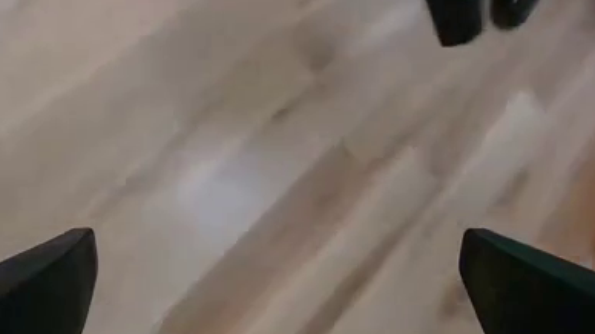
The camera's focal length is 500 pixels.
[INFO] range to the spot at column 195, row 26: 32.3 cm
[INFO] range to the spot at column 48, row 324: 8.1 cm
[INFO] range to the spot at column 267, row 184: 32.8 cm
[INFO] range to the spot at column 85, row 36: 28.5 cm
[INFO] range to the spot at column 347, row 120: 37.0 cm
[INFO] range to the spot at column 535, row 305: 8.9 cm
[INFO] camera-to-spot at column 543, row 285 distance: 8.7 cm
